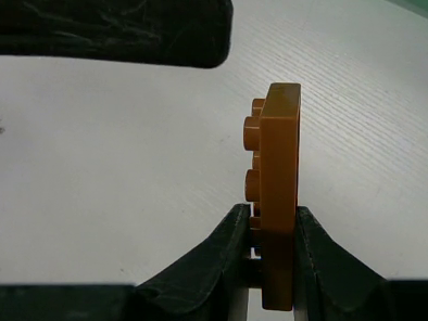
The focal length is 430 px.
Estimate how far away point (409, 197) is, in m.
0.314
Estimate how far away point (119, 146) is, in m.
0.394
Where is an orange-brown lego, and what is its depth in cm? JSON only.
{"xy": [279, 180], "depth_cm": 11.2}
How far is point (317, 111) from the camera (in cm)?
35.1
